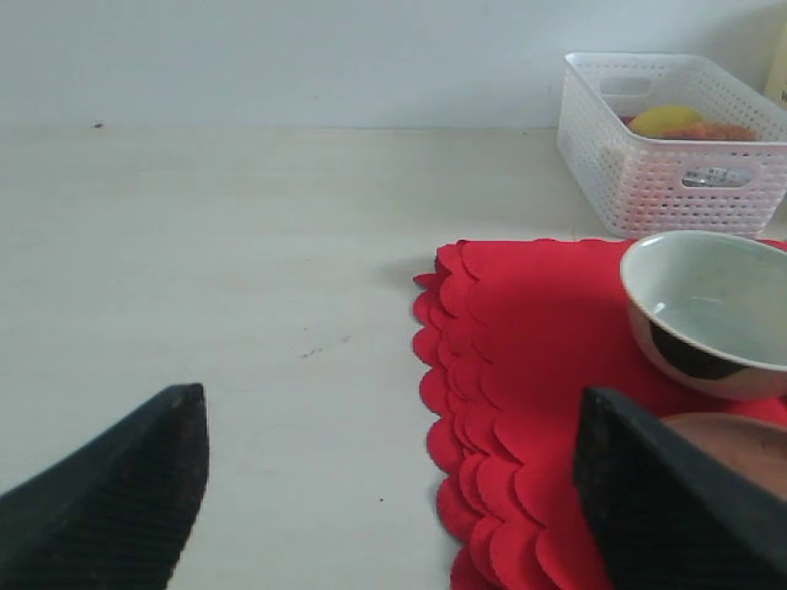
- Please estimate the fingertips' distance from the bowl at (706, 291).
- From the fingertips, the distance to the bowl at (706, 291) comes to 31.5 cm.
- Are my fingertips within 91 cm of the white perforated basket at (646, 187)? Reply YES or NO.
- YES
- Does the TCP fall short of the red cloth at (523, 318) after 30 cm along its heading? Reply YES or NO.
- NO
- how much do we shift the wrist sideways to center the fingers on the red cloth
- The sideways correction needed to align the end effector with the red cloth is 8.0 cm to the right.
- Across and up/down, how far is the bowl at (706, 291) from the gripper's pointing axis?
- To center the bowl at (706, 291) on the tool axis, the gripper moves 18.9 cm to the right and 7.2 cm down.
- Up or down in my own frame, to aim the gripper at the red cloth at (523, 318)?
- In the gripper's own frame, the vertical direction toward the red cloth at (523, 318) is down.
